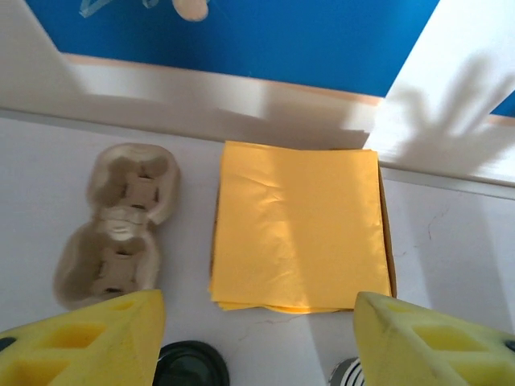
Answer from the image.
Input: Tool tip moves 500 millimeters along its heading. Still short of the yellow napkins at (298, 226) afterwards?
Output: no
Input: The yellow napkins at (298, 226): left or right of the hand?
Output: right
